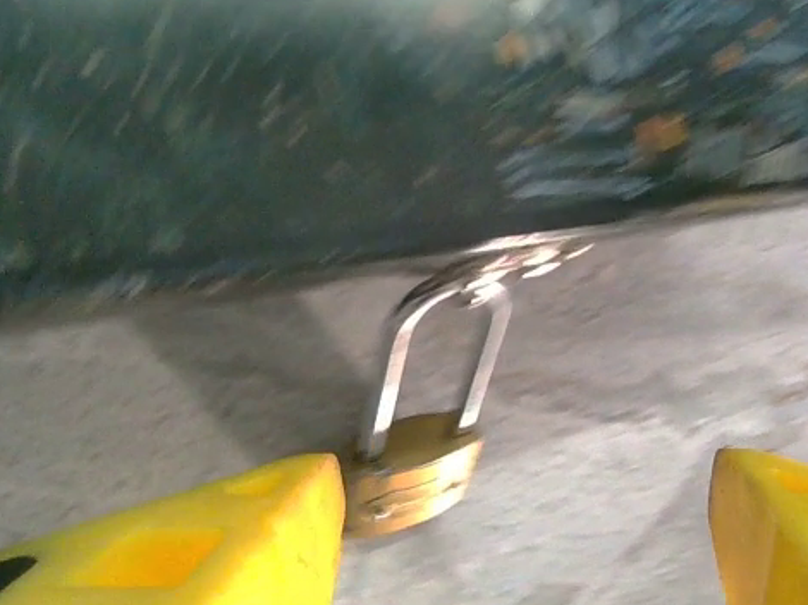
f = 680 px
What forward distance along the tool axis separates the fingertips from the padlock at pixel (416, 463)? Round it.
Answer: Roughly 4 cm.
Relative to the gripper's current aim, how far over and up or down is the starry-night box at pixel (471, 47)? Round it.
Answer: 1 cm to the left, 5 cm up.
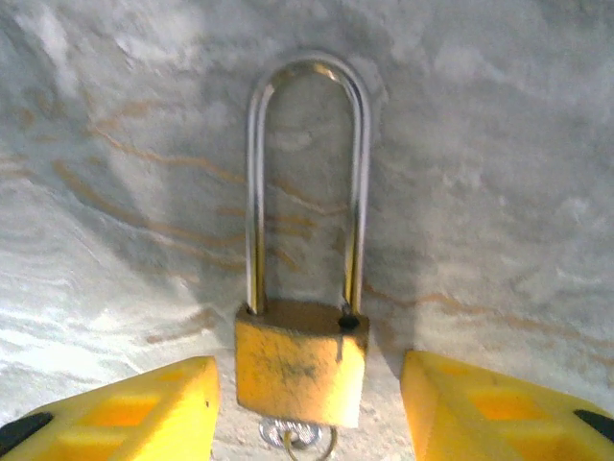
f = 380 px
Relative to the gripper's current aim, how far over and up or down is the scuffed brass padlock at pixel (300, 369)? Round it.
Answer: 0 cm to the left, 1 cm up.
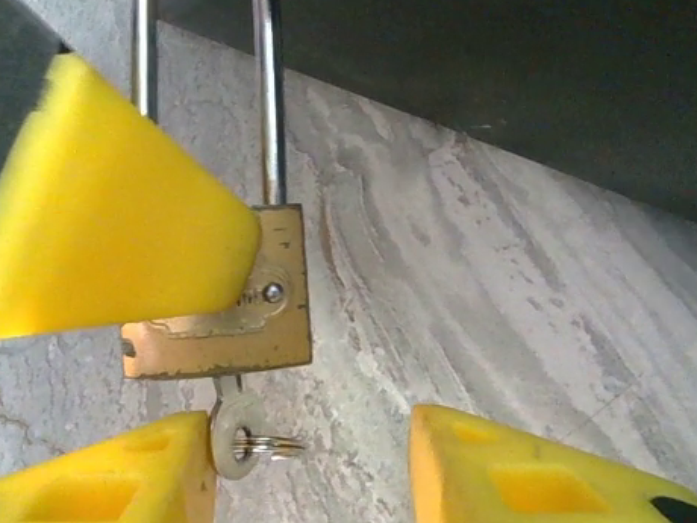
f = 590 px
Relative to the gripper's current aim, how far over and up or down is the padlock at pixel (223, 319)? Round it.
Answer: 1 cm to the left, 2 cm up.
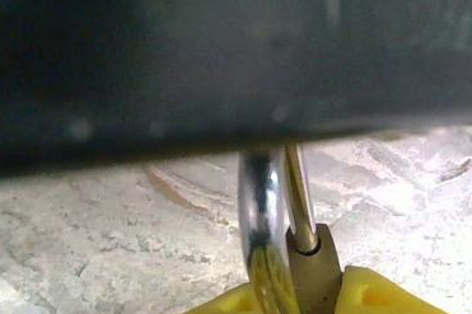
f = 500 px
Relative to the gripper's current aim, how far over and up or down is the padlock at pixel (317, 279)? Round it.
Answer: 0 cm to the right, 1 cm up.
